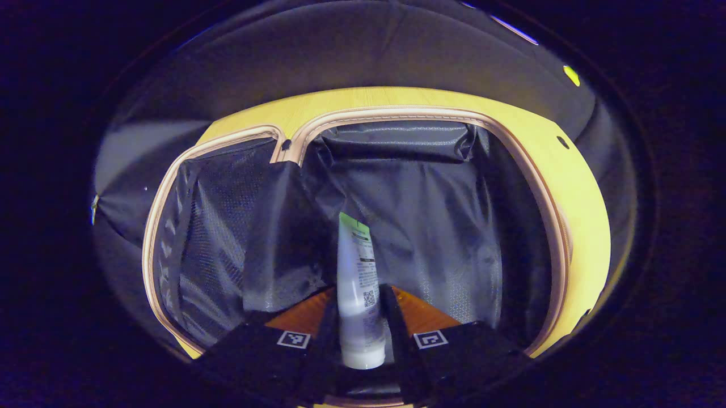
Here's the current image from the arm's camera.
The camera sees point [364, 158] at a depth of 208 millimeters.
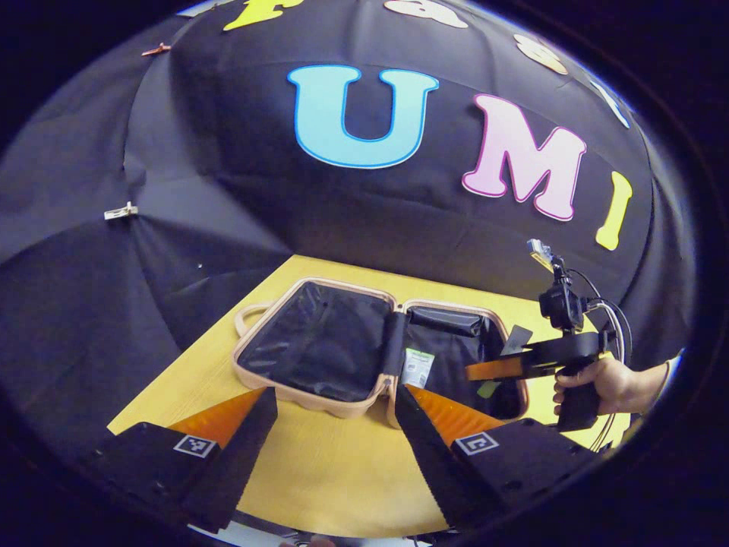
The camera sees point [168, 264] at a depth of 522 millimeters.
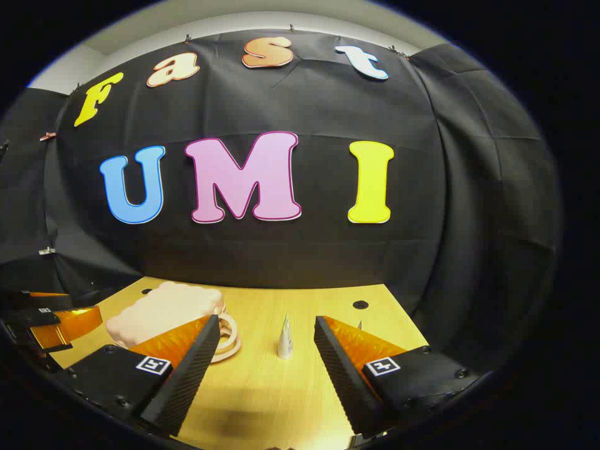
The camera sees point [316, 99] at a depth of 551 millimeters.
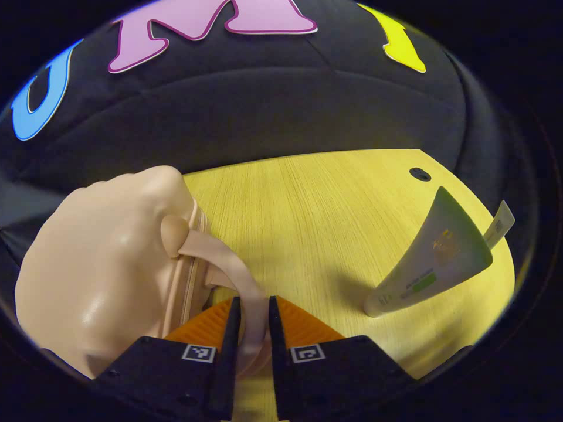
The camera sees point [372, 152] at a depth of 419 millimeters.
